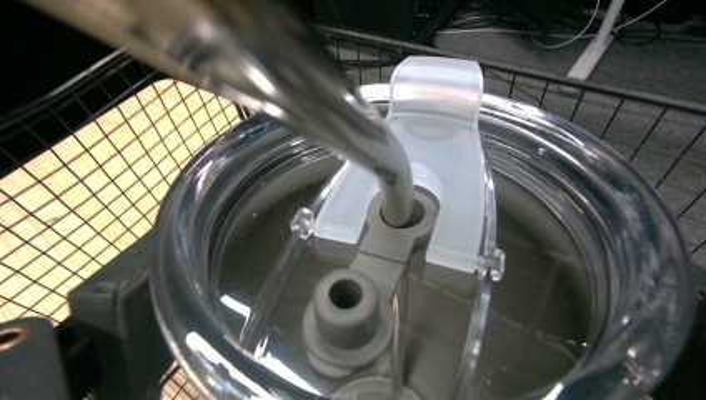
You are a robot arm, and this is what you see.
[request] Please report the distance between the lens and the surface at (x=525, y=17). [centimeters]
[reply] It's roughly 152.6 cm from the lens.
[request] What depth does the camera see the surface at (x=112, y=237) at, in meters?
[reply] Approximately 0.343 m.
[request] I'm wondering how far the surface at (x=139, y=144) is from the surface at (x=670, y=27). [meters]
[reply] Roughly 2.067 m.
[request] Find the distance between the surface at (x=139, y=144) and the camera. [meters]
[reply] 0.424 m or so.
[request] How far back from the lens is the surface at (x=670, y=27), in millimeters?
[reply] 1539 mm from the camera.
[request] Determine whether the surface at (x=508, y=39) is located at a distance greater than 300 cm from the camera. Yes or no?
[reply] No.
